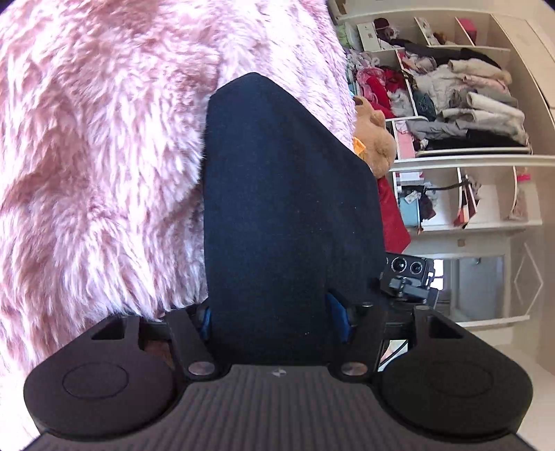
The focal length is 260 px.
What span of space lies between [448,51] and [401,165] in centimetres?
136.5

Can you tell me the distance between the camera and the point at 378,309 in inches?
3.56

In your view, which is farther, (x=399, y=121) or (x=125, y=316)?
(x=399, y=121)

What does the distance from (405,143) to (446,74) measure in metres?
0.78

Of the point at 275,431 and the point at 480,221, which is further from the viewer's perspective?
the point at 480,221

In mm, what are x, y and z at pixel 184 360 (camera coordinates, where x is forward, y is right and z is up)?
(64, -27, -37)

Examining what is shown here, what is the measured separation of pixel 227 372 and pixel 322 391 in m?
0.03

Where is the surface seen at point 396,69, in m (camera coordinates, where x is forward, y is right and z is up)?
(1.858, 1.089, 1.484)

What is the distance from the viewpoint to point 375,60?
1.90m

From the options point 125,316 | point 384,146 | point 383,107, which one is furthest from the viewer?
point 383,107

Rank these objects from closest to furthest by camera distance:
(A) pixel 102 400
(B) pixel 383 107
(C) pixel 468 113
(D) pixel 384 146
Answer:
(A) pixel 102 400, (D) pixel 384 146, (C) pixel 468 113, (B) pixel 383 107

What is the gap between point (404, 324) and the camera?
3.20 inches

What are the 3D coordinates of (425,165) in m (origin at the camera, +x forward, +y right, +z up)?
(1.578, 1.038, 0.461)

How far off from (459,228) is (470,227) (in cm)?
10.3

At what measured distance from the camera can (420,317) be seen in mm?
78

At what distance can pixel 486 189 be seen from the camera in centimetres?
162.1

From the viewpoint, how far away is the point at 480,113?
131.3 cm

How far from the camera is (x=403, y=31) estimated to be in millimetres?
1829

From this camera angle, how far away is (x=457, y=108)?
4.972ft

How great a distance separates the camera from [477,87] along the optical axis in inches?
53.75

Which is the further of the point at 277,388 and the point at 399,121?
the point at 399,121

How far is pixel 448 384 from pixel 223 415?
0.06m
